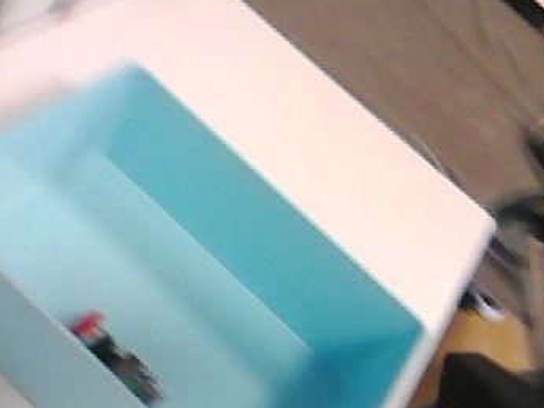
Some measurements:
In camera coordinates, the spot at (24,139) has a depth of 54.5 centimetres.
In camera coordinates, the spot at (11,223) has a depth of 59.3 centimetres.
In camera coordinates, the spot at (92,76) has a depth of 74.6 centimetres.
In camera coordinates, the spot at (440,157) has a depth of 100.0 centimetres.
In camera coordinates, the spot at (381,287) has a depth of 61.3 centimetres.
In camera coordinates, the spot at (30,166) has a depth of 58.7 centimetres.
